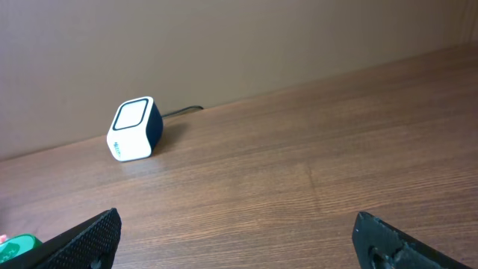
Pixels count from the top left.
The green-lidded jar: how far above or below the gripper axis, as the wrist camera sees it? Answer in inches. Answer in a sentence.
In the gripper frame, the vertical correction needed to align with the green-lidded jar is 5.1 inches down.

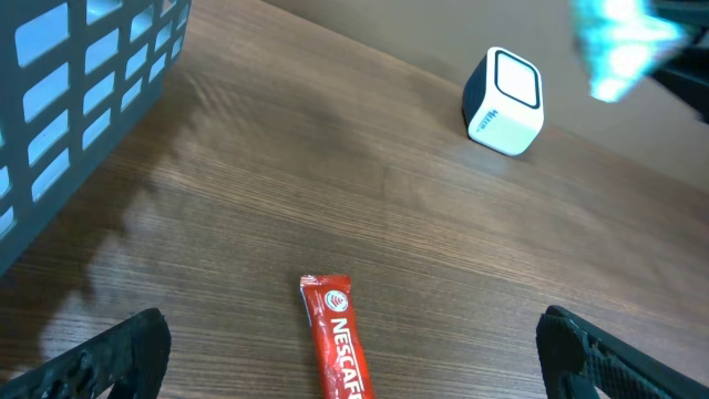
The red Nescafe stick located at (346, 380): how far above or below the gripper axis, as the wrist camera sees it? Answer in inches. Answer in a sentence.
In the gripper frame, the vertical correction needed to align with the red Nescafe stick is 3.8 inches down.

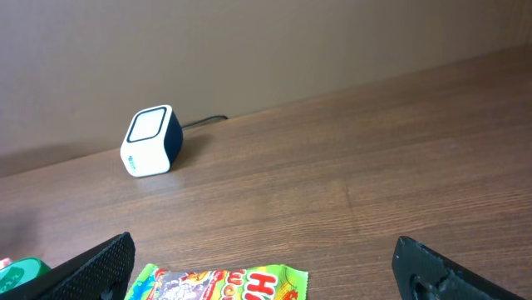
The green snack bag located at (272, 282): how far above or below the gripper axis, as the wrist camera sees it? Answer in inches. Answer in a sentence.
In the gripper frame, the vertical correction needed to align with the green snack bag located at (272, 282) is 5.2 inches down.

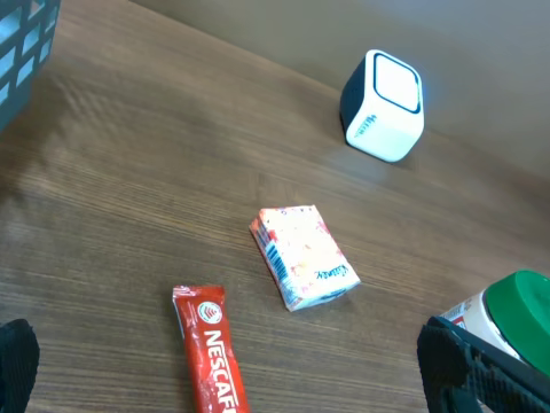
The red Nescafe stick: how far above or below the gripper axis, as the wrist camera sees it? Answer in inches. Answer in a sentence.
In the gripper frame, the vertical correction needed to align with the red Nescafe stick is 3.6 inches down.

